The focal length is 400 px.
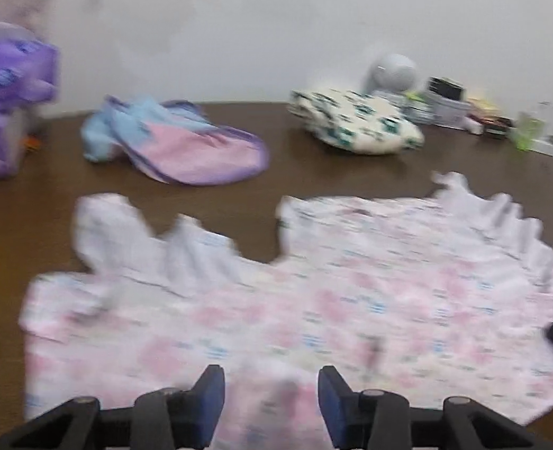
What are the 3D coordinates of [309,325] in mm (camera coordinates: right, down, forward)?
(20, 60, 234)

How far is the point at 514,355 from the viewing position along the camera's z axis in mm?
240

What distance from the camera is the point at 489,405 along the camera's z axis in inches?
7.96

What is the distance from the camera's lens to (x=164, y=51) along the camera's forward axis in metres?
0.59

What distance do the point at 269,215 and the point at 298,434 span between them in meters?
0.22

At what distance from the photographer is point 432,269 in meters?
0.30

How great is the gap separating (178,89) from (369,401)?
634mm

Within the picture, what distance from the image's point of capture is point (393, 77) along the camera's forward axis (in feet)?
2.29

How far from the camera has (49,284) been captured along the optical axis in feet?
0.77

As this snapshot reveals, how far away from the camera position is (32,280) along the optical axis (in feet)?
0.81

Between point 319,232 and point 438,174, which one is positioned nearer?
point 319,232

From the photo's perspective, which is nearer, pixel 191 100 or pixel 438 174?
pixel 438 174

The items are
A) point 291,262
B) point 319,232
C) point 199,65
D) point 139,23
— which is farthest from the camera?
point 199,65

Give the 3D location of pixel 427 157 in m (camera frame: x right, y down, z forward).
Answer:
(0.237, -0.113, 0.589)

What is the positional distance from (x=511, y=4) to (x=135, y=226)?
101.5cm

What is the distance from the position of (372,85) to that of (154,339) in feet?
2.32

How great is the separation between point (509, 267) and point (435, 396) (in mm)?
197

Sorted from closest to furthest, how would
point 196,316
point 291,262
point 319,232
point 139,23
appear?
point 196,316, point 291,262, point 319,232, point 139,23

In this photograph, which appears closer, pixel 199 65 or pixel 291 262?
pixel 291 262

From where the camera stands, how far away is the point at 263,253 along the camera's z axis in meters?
0.31

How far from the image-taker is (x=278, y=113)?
638mm

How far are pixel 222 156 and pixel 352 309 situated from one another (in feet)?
0.81

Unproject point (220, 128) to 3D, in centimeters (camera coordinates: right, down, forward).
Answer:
(-6.8, -12.0, 47.4)
